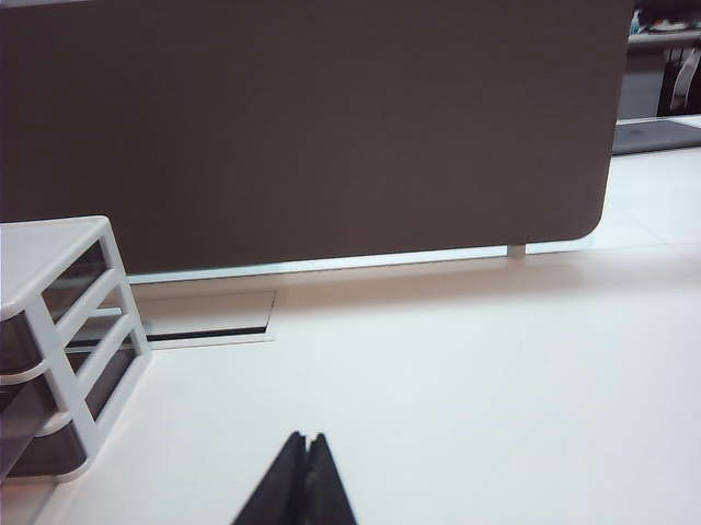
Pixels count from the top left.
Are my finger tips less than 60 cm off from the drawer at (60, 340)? yes
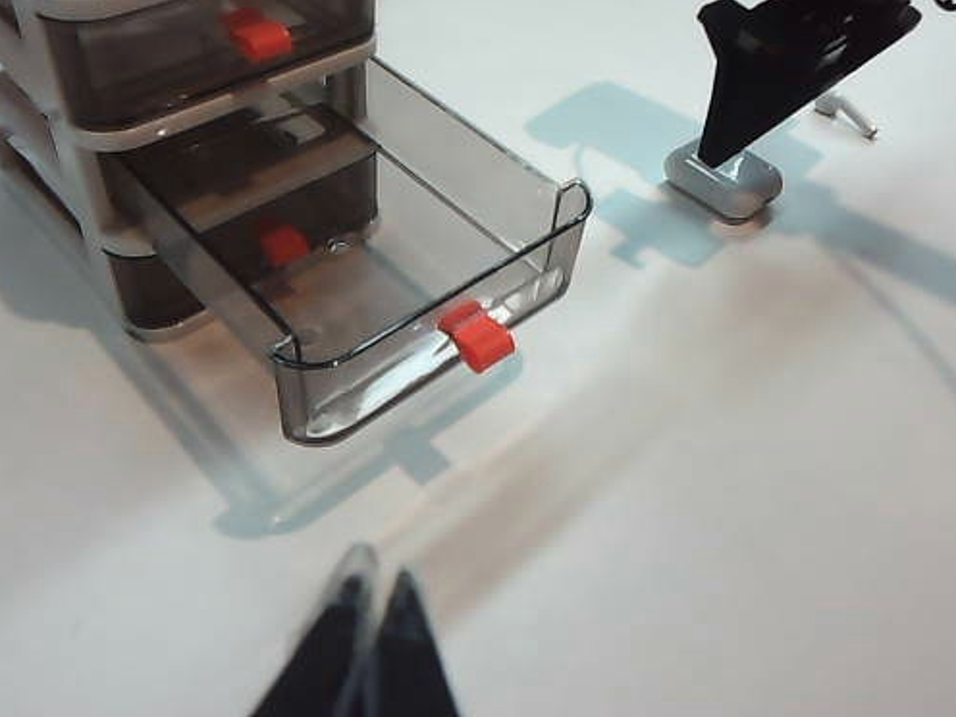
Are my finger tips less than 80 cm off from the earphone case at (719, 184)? yes
